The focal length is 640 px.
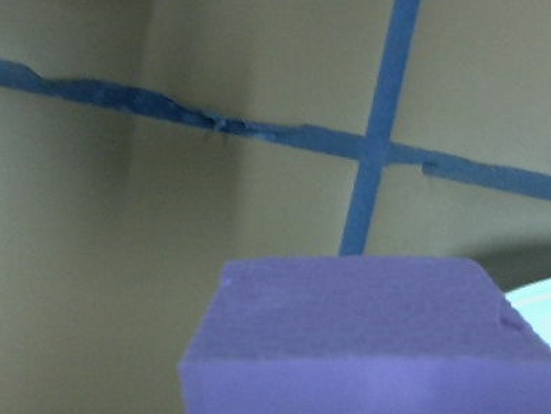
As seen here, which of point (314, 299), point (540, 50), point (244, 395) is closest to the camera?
point (244, 395)

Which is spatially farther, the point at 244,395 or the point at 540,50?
the point at 540,50

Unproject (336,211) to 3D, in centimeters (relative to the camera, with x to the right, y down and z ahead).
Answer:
(2.4, 0.2, 25.5)

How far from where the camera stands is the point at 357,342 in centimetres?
11.6

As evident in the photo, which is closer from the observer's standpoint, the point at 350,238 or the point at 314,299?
the point at 314,299

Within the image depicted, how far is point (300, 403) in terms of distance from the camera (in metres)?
0.112

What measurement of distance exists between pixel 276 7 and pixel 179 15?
0.037 m

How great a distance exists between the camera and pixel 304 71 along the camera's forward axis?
244mm

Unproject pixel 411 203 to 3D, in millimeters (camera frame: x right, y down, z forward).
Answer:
(54, -1, 254)

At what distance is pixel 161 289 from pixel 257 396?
15.6cm

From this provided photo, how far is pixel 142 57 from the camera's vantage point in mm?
244

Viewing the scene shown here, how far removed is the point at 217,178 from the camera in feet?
0.828

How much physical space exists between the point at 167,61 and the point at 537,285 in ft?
0.560

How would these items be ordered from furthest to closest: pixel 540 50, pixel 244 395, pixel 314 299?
1. pixel 540 50
2. pixel 314 299
3. pixel 244 395

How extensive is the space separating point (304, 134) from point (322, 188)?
23 millimetres

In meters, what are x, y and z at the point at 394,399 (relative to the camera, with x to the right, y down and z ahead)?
(0.021, 0.033, 0.111)

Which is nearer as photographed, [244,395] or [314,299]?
[244,395]

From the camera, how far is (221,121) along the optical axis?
24.9cm

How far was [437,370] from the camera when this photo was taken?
0.110 m

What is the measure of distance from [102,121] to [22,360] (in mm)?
103

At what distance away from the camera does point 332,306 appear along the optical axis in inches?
5.12

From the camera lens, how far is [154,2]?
0.240 m

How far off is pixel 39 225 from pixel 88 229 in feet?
0.062
